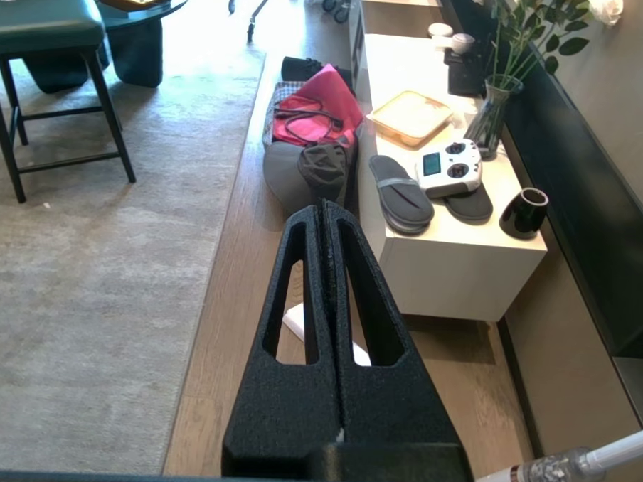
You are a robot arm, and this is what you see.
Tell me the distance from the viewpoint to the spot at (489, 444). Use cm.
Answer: About 119.4 cm.
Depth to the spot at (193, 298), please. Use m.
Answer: Around 1.379 m.
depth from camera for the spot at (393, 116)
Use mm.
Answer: That's 1389 mm.
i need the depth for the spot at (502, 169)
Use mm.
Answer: 1319 mm, roughly.
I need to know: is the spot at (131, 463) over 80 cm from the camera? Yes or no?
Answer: yes
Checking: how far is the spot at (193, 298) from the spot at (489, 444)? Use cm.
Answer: The distance is about 90.7 cm.
